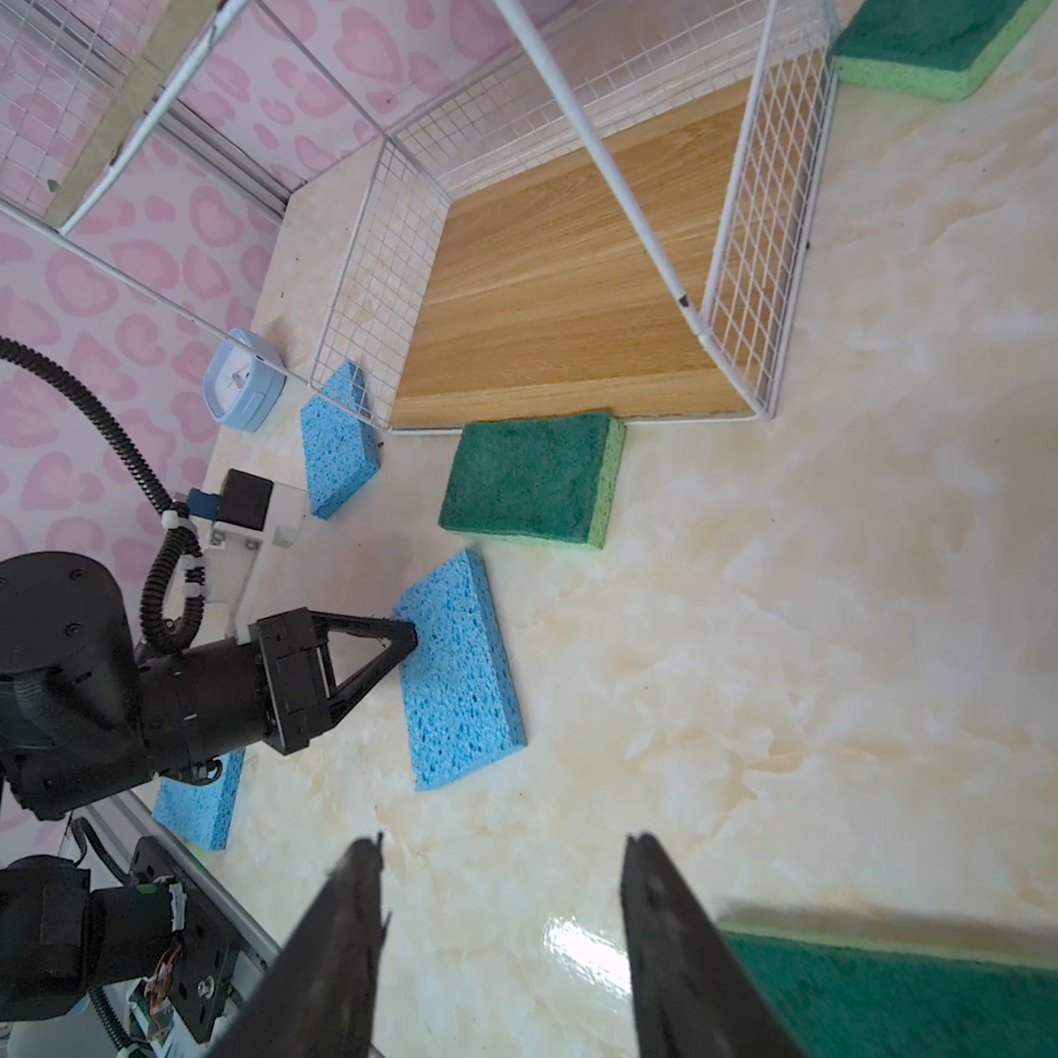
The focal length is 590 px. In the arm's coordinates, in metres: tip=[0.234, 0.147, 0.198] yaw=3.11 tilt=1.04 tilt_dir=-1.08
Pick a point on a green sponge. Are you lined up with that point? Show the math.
Green sponge: pixel (937, 997)
Where the gripper would land, going straight down: (820, 824)
Gap right in the image ≈ 0.030 m
Gap up in the image ≈ -0.043 m
Image right, in the arm's axes = (cos(yaw), sin(yaw)) = (cos(3.11), sin(3.11)) = (-1.000, 0.032)
Image up, in the arm's axes = (-sin(yaw), cos(yaw)) = (-0.032, -1.000)
Move = gap right · image right + gap up · image up = 0.030 · (-1.000, 0.032) + (-0.043) · (-0.032, -1.000) = (-0.029, 0.044) m
Target = tip + move = (0.234, 0.147) + (-0.029, 0.044) = (0.205, 0.191) m
Length of the move = √((-0.029)² + 0.044²) = 0.053 m
Lined up (within 0.02 m)? 0.053 ≥ 0.02, so no
